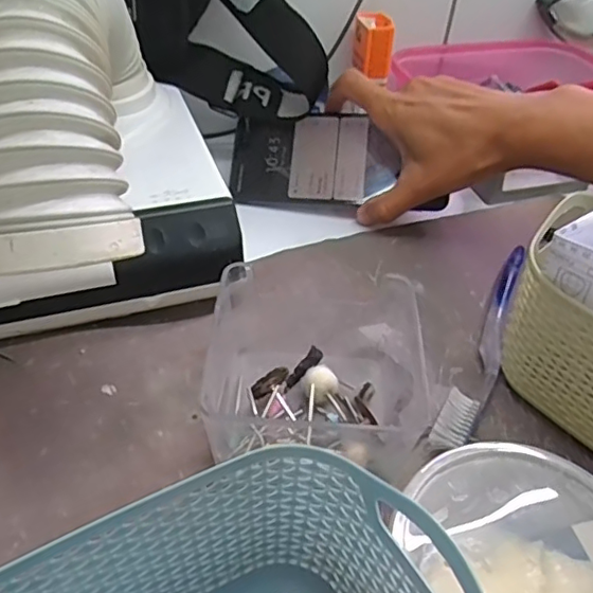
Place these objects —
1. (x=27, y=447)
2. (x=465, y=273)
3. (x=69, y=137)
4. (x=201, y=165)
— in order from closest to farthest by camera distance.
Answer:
(x=69, y=137), (x=27, y=447), (x=201, y=165), (x=465, y=273)

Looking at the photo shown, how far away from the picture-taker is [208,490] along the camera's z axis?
0.680 ft

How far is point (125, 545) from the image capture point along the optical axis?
0.656ft

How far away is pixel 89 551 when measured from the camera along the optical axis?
192 mm

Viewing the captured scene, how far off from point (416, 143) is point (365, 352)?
0.15m

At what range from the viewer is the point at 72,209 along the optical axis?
0.734ft

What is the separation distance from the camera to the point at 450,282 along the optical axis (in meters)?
0.41

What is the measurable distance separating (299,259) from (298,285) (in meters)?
0.03

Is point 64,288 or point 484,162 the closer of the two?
point 64,288

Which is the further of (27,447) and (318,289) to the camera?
(318,289)

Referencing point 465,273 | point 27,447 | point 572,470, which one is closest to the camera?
point 572,470

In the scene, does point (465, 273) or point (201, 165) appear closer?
point (201, 165)

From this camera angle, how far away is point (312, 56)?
444 millimetres

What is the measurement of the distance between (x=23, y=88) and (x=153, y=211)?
122 millimetres

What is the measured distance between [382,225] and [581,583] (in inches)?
10.16

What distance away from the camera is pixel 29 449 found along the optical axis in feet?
0.97

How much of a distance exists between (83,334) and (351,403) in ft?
0.50

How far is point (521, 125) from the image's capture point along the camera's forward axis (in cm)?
36.1

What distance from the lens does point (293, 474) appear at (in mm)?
220

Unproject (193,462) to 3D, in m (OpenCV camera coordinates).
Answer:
(-0.051, 0.081, 0.299)

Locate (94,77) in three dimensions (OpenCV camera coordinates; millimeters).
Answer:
(-79, -86, 240)

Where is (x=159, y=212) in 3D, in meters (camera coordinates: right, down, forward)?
(-0.076, -0.047, 0.338)

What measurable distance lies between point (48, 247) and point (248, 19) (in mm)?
288
